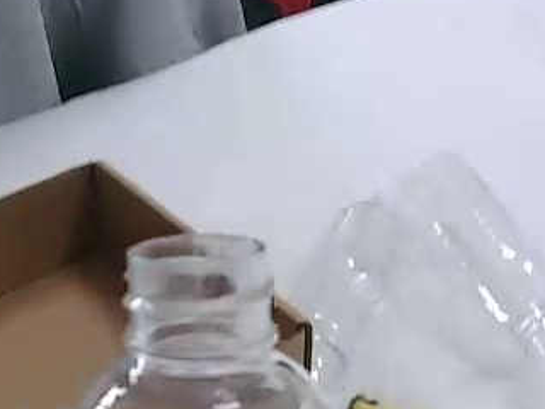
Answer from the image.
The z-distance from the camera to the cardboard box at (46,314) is 36 centimeters.
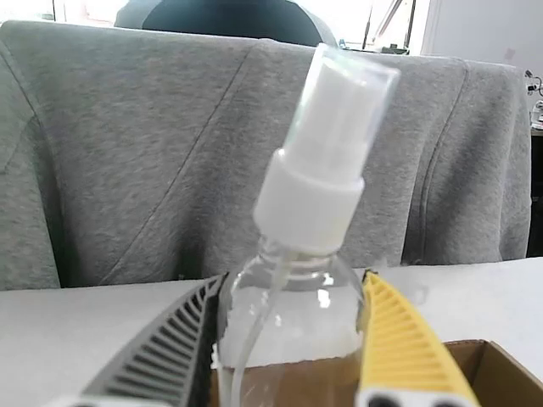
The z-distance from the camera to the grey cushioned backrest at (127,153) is 30 centimeters.
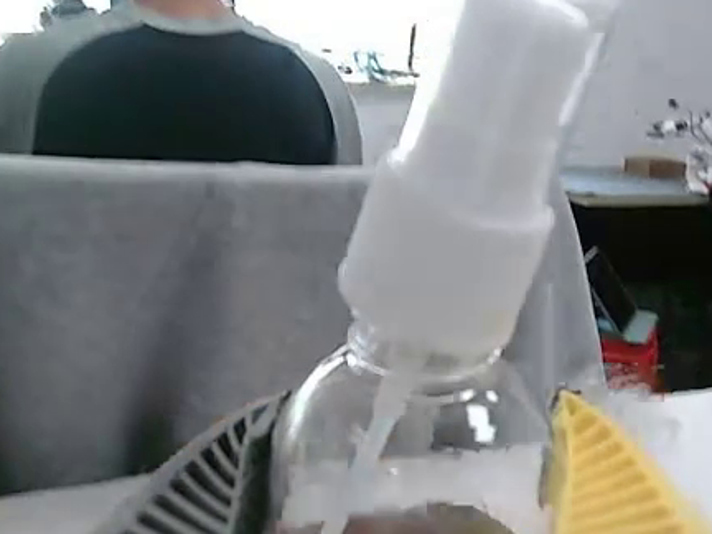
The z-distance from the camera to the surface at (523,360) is 59 centimeters.
